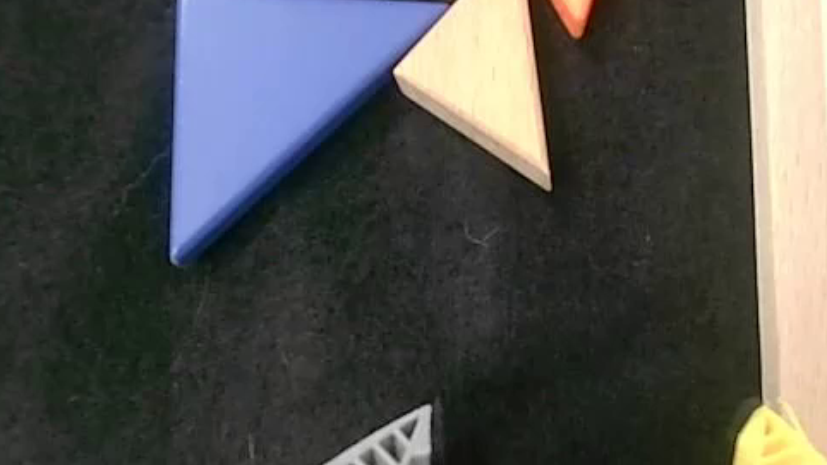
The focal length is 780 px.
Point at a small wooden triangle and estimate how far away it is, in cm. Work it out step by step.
Position in the image: (491, 76)
Opposite edges: (396, 82), (536, 64)
Span in the image = √((536 - 396)² + (82 - 64)²) = 141 px
True span ≈ 2.5 cm
Distance = focal length × true span / span in the image = 780 × 2.5 / 141 = 13.8 cm
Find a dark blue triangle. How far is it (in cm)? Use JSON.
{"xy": [268, 84], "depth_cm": 13.3}
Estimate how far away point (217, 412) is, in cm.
13.3
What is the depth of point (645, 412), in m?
0.134
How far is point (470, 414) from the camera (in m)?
0.134
